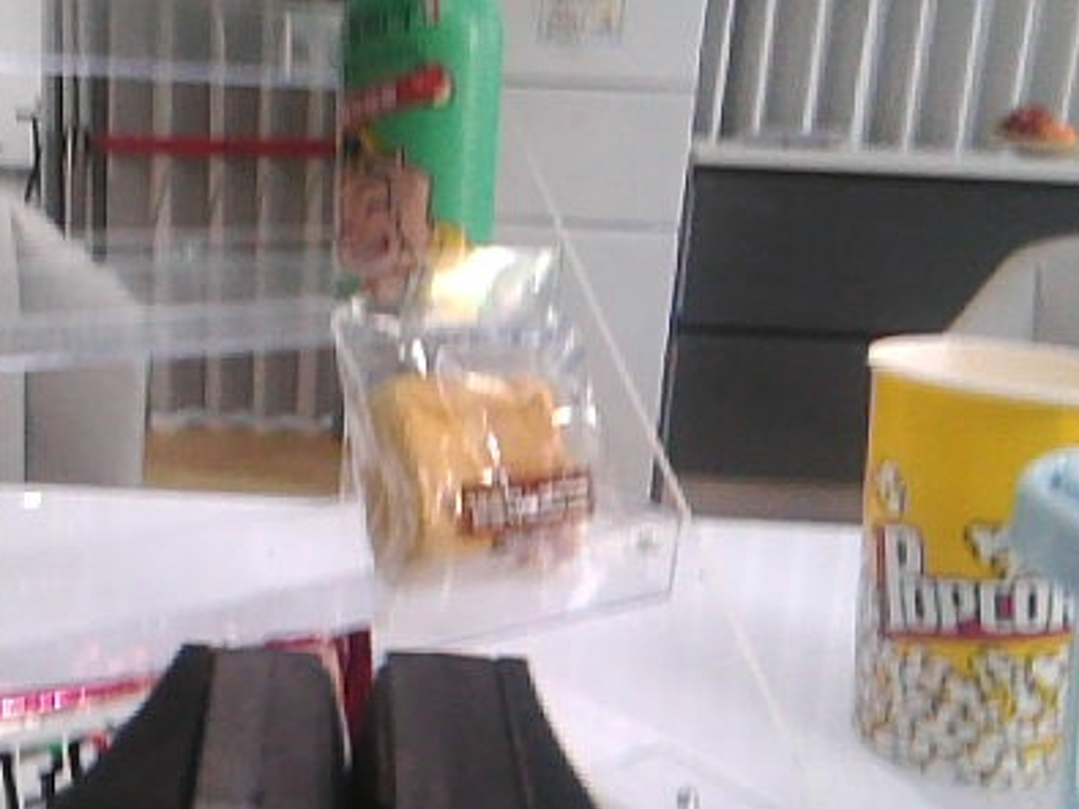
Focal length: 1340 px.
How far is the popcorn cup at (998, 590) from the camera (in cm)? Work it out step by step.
True size ≈ 20.0 cm
Edges: (978, 781), (1024, 344)
Size in the image = √((1024 − 978)² + (781 − 344)²) = 439 px
Depth = focal length × true size ÷ size in the image = 1340 × 20.0 ÷ 439 = 61.0 cm
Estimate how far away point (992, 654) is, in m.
0.57
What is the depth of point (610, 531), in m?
0.51
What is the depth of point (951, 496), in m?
0.56
